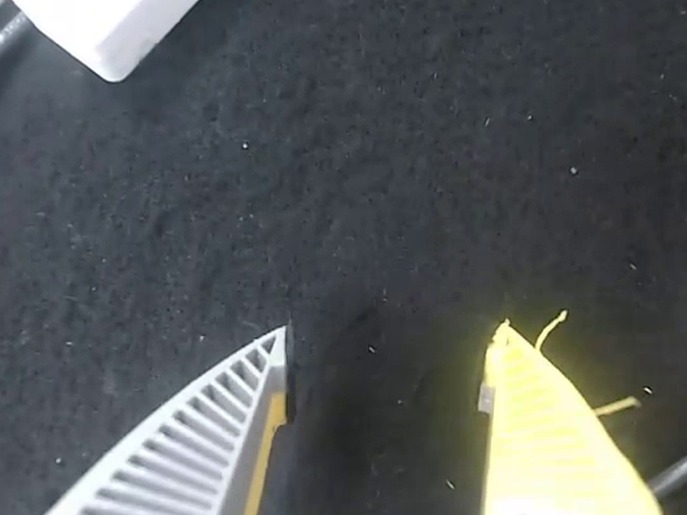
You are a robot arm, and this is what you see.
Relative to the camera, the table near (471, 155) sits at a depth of 5.9 inches.
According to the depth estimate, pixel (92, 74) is 6.1 inches from the camera.
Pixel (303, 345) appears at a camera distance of 5.6 inches.
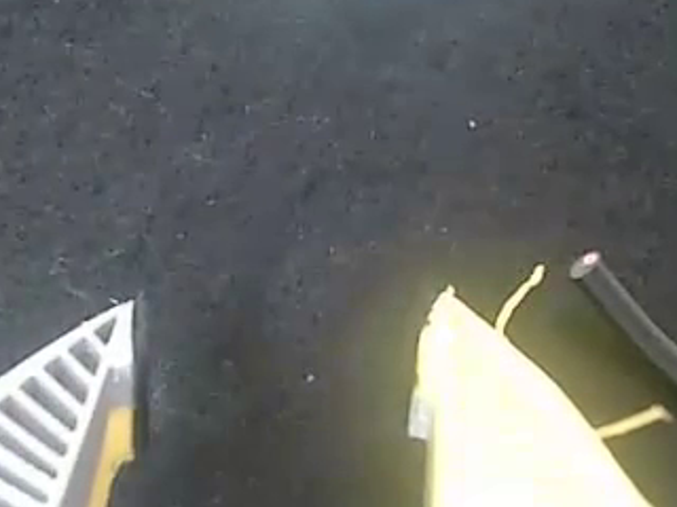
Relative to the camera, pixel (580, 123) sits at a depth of 6.5 inches.
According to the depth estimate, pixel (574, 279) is 6.3 inches from the camera.
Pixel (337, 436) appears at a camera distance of 5.9 inches.
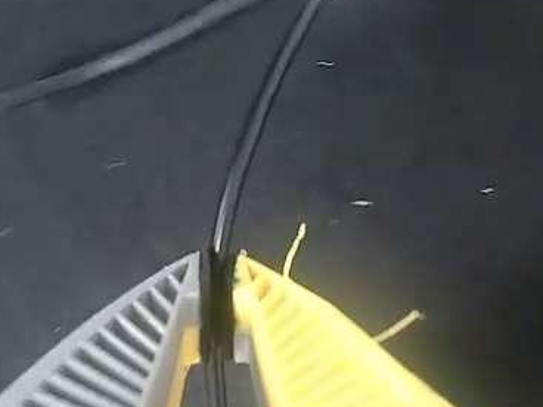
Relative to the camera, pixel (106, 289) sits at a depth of 8.2 inches.
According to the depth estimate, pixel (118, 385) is 3.8 inches from the camera.
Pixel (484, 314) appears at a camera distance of 7.8 inches.
